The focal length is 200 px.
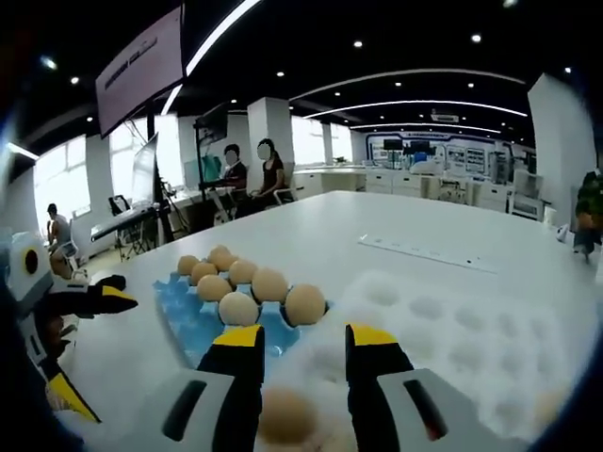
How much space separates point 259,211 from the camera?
7.702ft

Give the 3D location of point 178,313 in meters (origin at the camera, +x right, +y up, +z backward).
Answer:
(-0.152, -0.096, -0.191)

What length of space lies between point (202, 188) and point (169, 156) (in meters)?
3.095

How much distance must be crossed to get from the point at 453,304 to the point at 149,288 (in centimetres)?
47.0

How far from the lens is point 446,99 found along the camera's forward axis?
303.8 centimetres

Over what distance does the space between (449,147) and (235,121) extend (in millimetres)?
6583

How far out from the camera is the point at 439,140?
198.73 inches

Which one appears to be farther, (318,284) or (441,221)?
(441,221)

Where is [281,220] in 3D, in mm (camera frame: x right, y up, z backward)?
(-74, 41, -626)

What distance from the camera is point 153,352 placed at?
0.152 m

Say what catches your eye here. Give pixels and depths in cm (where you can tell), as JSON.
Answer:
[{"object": "white tray", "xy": [452, 344], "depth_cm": 11.6}, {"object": "brown egg", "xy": [285, 415]}, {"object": "blue egg tray", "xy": [193, 320], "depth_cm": 17.5}]

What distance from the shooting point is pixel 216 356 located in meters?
0.062

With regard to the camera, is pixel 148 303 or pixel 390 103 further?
pixel 390 103

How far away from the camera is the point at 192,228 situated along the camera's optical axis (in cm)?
210.1

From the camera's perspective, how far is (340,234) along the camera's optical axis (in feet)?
1.556

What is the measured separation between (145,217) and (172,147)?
432.4cm

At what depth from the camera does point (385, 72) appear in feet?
8.489

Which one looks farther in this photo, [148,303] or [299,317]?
[148,303]
